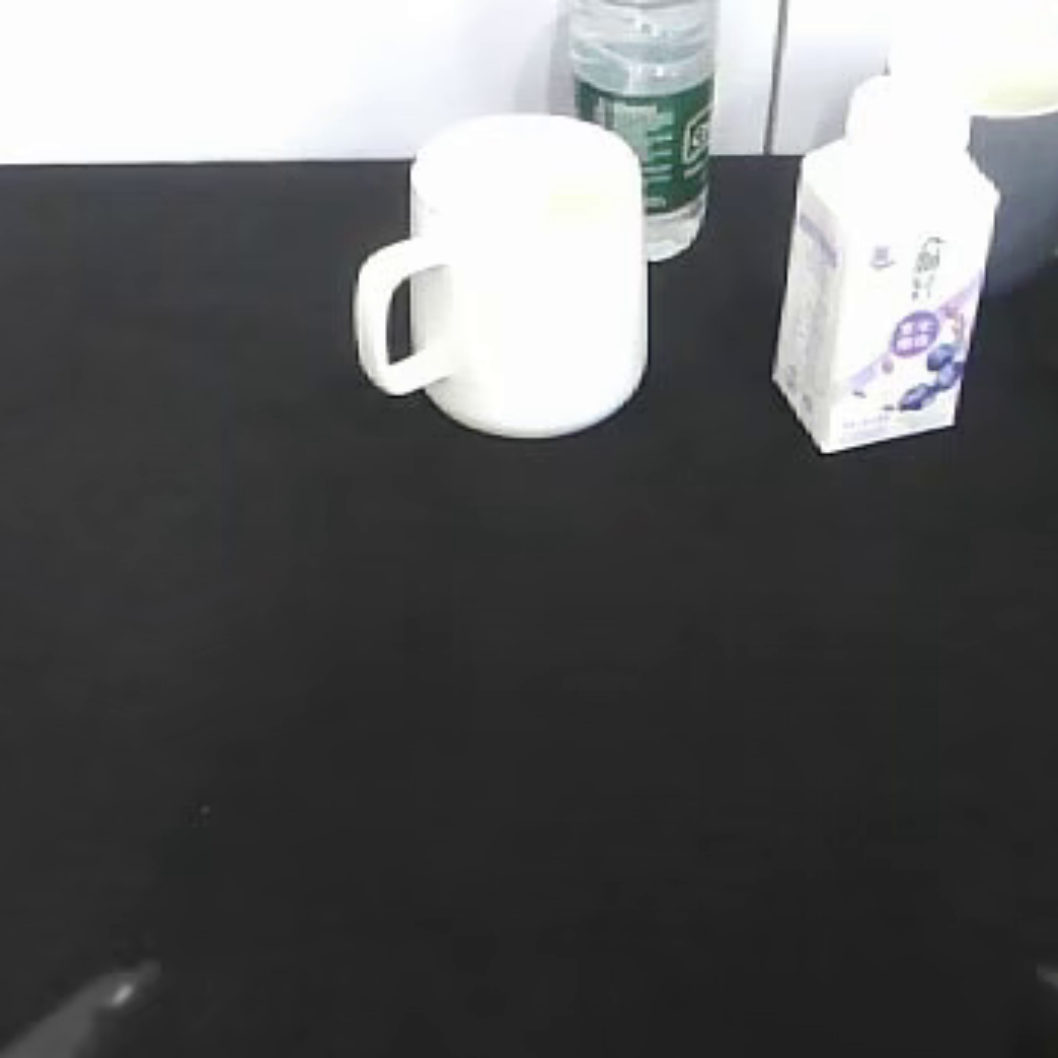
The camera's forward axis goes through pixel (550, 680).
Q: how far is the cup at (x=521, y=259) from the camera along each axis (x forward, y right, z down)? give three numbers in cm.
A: (49.5, -1.0, -13.9)
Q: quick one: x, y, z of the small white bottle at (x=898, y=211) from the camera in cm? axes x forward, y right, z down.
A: (46.9, 10.9, -14.6)
